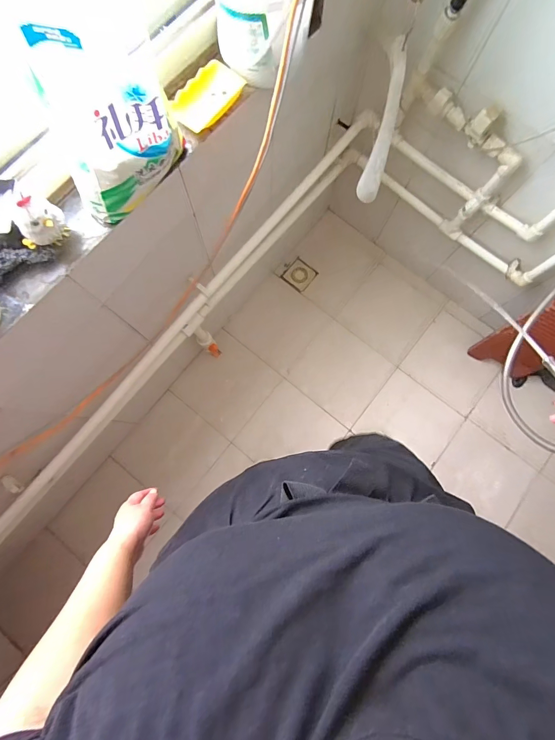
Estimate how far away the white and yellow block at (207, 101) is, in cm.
58.8
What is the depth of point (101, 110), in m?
0.399
